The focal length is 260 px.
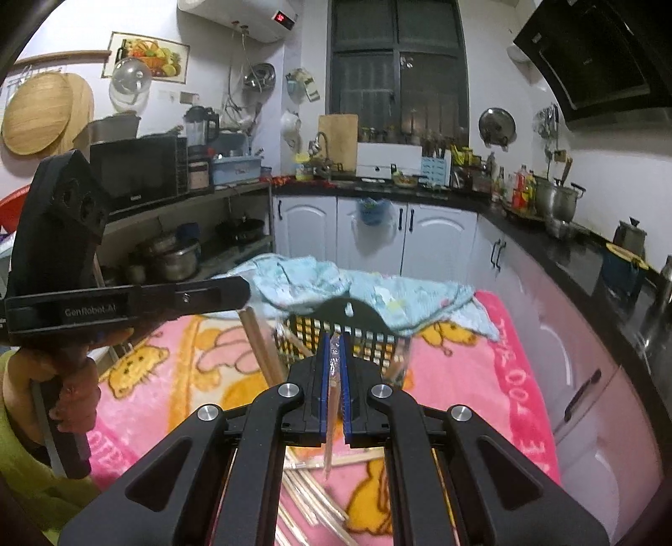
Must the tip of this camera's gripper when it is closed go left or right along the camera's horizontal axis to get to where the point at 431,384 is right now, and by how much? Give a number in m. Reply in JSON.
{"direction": "right", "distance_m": 0.162}

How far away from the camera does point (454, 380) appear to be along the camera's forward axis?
1.257ft

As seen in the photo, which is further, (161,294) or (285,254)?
(285,254)

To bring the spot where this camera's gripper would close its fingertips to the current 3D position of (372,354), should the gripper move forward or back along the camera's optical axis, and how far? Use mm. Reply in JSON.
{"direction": "forward", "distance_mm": 207}

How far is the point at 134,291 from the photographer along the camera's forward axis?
88mm

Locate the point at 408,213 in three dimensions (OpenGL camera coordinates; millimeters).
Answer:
(420, 351, -1368)

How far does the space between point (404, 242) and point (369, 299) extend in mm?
956

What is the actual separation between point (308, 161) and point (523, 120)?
1.725 metres

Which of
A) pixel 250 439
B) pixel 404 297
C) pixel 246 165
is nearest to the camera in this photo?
pixel 250 439

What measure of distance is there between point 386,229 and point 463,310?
93.7 cm

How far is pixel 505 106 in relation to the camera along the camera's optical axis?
127.7 cm

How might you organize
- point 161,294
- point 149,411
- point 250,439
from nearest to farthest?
point 250,439, point 161,294, point 149,411

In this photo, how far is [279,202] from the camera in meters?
1.582

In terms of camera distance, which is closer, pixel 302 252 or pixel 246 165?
pixel 246 165

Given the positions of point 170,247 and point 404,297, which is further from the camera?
point 170,247

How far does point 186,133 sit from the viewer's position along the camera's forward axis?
935 millimetres

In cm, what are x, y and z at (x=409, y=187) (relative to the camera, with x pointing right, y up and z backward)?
(49.9, 57.7, -157.2)

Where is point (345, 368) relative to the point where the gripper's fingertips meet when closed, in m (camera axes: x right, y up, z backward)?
(0.004, 0.001, 0.034)

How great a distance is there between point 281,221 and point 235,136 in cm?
64.3

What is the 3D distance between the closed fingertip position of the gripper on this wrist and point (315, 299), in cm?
43.8

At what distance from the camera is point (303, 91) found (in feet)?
5.591

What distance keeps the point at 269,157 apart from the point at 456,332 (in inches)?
69.15

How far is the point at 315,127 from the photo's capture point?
1.828 meters

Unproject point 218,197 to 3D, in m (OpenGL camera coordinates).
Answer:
(-0.553, 0.379, -1.114)

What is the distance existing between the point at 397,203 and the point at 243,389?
1263mm

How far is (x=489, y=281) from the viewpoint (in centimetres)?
99.1

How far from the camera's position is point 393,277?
0.743m
